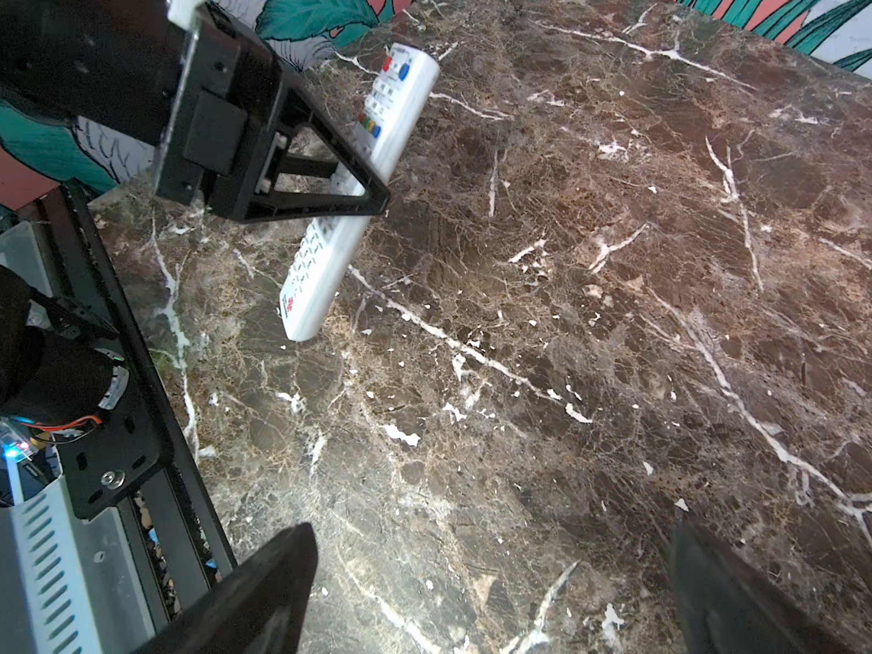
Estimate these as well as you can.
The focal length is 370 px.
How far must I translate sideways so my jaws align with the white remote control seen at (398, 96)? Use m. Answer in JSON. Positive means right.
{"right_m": -0.047}

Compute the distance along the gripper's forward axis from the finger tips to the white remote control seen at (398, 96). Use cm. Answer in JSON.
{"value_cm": 17.4}

